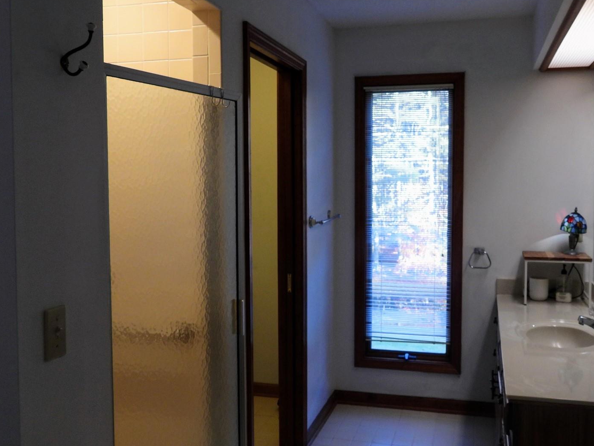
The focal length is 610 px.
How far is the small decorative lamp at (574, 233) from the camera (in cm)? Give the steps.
Endpoints: (584, 218), (567, 252)
True size ≈ 21.7 cm
Apparent size = √((584 − 567)² + (252 − 218)²) = 38 px
Distance = focal length × true size ÷ apparent size = 610 × 21.7 ÷ 38 = 348.3 cm
